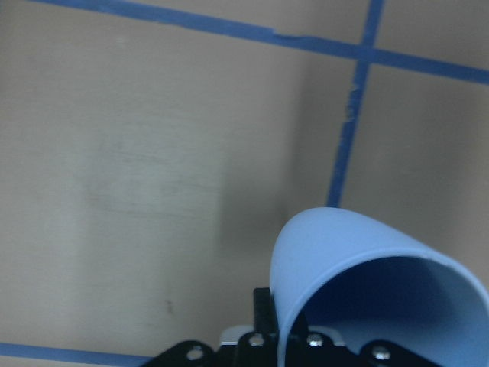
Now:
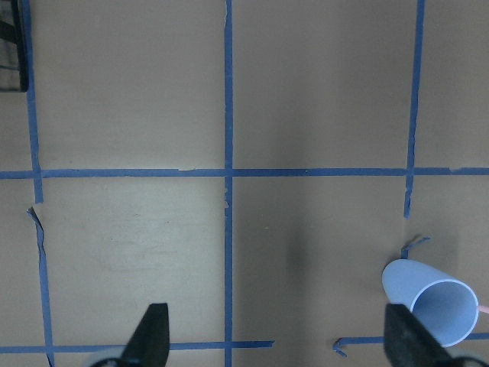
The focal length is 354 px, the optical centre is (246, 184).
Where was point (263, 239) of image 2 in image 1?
[401, 193]
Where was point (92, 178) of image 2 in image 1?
[102, 18]
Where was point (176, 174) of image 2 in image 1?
[267, 40]
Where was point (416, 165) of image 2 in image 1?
out of view
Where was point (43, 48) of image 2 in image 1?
out of view
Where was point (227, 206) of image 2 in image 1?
[348, 120]
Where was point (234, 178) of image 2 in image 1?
[372, 67]
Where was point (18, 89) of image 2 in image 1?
out of view
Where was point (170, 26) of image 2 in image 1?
out of view
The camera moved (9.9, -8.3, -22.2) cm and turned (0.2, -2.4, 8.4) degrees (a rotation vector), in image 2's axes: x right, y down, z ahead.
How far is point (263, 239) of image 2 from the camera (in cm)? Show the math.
Match in image 1: (401, 193)
Lens distortion: small
Corrected for the turn = (401, 193) rotated by (-0.2, 2.4, -8.4) degrees = (419, 170)
Parallax in x = 419 - 263 = 156 px
Pixels from centre = 419 - 246 = 173 px
Depth = (focal length × move right - pixels from centre × move ahead) / parallax = (354 × 9.9 - 173 × (-22.2)) / 156 = (3504.6 - (-3840.6)) / 156 = 7345.2 / 156 = 47.1 cm
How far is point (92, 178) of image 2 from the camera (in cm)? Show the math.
Match in image 1: (102, 18)
Lens distortion: small
Corrected for the turn = (102, 18) rotated by (-0.2, 2.4, -8.4) degrees = (97, 44)
Parallax in y = 44 - 178 = -134 px
Pixels from centre = 44 - 184 = -140 px
Depth = (focal length × move down - pixels from centre × move ahead) / parallax = (354 × (-8.3) - (-140) × (-22.2)) / (-134) = (-2938.2 - 3108) / (-134) = -6046.2 / (-134) = 45.1 cm
